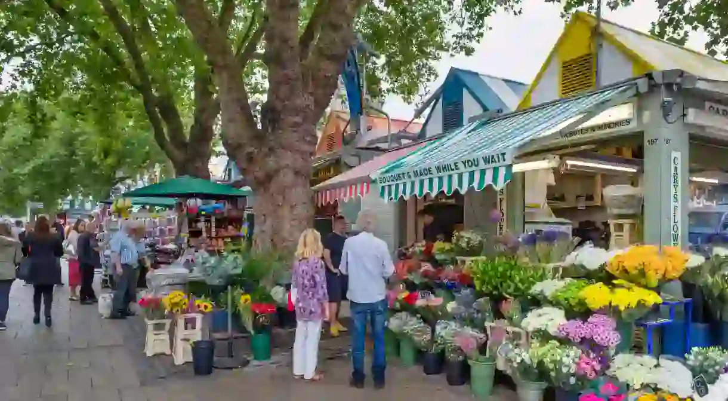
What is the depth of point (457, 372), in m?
6.11
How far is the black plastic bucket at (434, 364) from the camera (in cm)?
649.2
